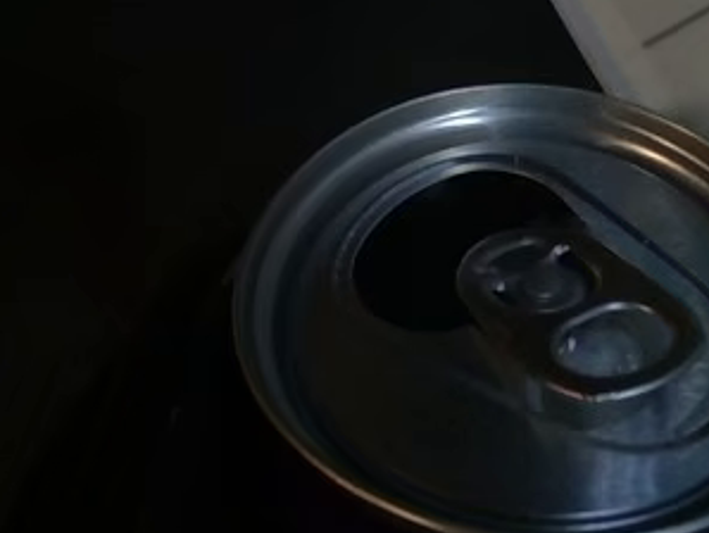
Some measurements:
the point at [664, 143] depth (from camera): 3.4 in.
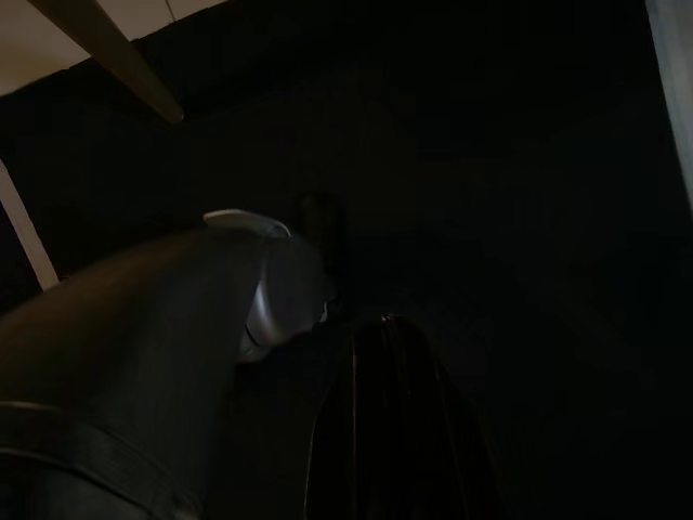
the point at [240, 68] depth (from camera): 22.7 in.
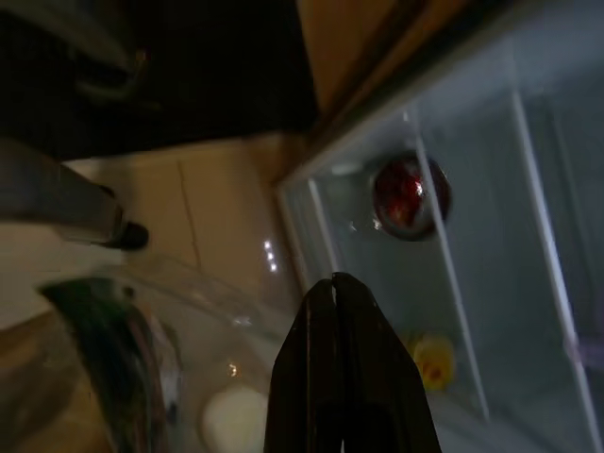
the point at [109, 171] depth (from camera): 34.7 in.
